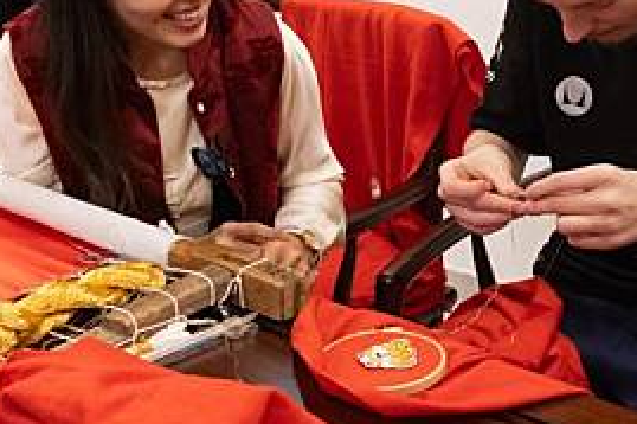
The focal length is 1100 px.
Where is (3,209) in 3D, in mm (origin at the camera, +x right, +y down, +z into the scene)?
(-387, -3, 1341)

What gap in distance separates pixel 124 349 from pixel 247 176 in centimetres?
60

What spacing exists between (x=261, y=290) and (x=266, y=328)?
0.13 feet

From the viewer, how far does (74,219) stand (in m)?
1.24

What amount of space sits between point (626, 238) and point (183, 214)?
2.22 feet

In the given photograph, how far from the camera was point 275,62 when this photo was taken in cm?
152

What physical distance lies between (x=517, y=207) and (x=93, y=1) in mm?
618

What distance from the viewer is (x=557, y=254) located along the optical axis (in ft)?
4.70

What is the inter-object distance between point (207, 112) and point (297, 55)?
16cm

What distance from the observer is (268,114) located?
1.53 metres

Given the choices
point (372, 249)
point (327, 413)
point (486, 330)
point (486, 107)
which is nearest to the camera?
point (327, 413)

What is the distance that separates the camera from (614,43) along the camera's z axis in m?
1.27

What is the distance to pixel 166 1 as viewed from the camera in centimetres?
138

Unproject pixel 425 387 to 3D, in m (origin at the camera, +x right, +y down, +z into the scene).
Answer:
(0.09, 0.14, 0.92)

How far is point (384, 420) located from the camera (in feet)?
2.95

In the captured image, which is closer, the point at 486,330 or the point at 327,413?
the point at 327,413

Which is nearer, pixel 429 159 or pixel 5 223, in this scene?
pixel 5 223

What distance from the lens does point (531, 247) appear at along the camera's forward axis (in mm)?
2690

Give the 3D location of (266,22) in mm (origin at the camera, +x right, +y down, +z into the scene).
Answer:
(-73, -265, 1526)

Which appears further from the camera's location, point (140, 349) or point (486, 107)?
point (486, 107)

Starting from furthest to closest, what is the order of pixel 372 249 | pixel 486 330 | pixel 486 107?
1. pixel 372 249
2. pixel 486 107
3. pixel 486 330

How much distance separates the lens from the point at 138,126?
1474mm

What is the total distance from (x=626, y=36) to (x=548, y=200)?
0.27m
